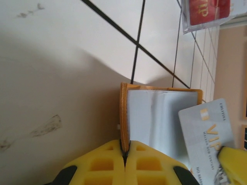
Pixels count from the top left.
**The whitish card at pixel (206, 140) or pixel (108, 78): which one is farther away from the camera?**
the whitish card at pixel (206, 140)

**I need to know which is nearer the camera, pixel (175, 84) or pixel (26, 106).**
pixel (26, 106)

**How far off is pixel (226, 155) from the whitish card at pixel (206, 140)?**
~0.9 inches

**How far back from the lens is pixel (91, 71)?**
~3.6 inches

**depth from camera for pixel (48, 165)**
~2.9 inches

**Find out if pixel (226, 155) is farther than 3 inches from the camera
(Y/N)**
Y

**Depth of pixel (242, 122) from the viewer?**
~23.2 inches

